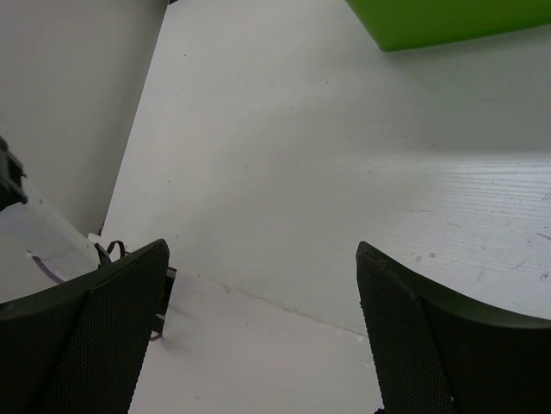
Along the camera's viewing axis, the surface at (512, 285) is 32.0 centimeters out.
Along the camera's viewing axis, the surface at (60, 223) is 47.7 centimeters out.
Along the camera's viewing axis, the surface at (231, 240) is 56.1 centimeters out.
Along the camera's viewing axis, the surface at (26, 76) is 75.0 centimeters out.
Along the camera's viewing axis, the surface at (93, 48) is 85.2 centimeters out.
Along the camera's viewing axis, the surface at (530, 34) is 36.1 centimeters out.
